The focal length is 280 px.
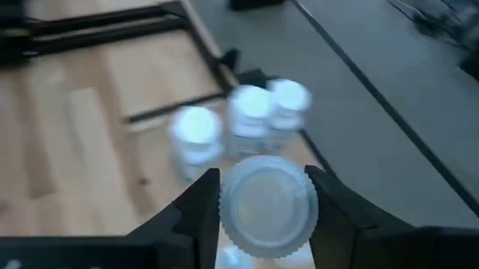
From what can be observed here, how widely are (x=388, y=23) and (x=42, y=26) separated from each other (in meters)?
2.354

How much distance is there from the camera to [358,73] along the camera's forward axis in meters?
1.822

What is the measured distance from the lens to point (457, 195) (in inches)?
55.88

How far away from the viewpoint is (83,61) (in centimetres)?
55.3

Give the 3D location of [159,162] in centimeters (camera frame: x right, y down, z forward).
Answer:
(-13.6, 4.7, 47.1)

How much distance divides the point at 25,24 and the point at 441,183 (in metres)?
1.758

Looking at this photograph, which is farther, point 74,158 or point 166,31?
point 166,31

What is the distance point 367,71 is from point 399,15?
2.743 feet

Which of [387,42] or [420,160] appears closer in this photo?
[420,160]

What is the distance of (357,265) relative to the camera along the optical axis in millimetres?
62

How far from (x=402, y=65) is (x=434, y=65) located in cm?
27.9

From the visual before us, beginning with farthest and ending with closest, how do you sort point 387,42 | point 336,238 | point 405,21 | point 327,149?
point 405,21 > point 387,42 > point 327,149 > point 336,238

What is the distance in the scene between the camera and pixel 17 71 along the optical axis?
0.510 m

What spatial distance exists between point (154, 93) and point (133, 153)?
0.447 feet

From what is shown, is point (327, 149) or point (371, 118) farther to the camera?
point (371, 118)

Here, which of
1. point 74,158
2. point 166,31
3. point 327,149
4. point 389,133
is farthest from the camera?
point 389,133

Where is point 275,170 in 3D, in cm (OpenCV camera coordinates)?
(1.2, 1.2, 9.2)

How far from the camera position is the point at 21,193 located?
0.401 m

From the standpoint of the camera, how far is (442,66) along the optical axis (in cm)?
202.5

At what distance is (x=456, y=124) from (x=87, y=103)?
78.57 inches

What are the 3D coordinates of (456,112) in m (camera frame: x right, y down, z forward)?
(1.345, -0.133, 1.781)

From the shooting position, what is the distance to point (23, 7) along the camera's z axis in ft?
1.583

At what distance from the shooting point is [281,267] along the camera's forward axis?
421 millimetres
